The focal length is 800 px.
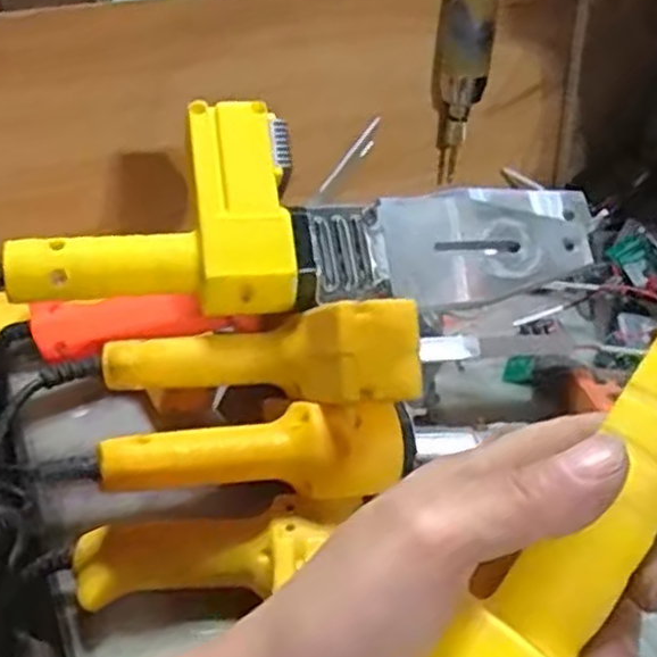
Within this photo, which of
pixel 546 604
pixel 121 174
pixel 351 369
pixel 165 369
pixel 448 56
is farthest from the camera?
pixel 448 56

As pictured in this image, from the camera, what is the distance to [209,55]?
600 mm

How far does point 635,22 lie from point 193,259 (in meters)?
0.540

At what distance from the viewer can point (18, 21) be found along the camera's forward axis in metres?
0.525

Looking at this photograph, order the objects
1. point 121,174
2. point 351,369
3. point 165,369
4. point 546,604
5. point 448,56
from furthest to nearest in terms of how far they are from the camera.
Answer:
point 448,56 → point 121,174 → point 165,369 → point 351,369 → point 546,604

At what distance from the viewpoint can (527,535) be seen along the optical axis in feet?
0.633

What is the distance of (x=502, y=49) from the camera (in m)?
0.724

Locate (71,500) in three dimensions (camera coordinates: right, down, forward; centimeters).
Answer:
(-16.0, 10.7, 49.2)

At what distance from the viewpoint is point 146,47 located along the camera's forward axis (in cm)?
56.7

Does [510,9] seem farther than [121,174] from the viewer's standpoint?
Yes

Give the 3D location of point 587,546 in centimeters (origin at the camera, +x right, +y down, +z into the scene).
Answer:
(6.5, 5.5, 20.6)

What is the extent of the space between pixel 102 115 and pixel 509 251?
29.9 cm

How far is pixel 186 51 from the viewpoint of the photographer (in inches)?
23.18

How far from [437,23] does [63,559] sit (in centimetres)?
51.0

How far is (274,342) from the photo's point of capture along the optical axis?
43.2 centimetres

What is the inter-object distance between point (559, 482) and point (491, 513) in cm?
1.9

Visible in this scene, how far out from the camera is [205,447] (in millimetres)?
399

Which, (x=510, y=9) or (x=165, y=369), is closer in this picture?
(x=165, y=369)

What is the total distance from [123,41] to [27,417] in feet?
0.916

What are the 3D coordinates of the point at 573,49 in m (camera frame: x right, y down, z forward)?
(0.230, -0.263, 0.752)

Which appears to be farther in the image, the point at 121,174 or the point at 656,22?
the point at 656,22

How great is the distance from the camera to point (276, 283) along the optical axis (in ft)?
1.384

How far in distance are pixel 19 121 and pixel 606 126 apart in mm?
550
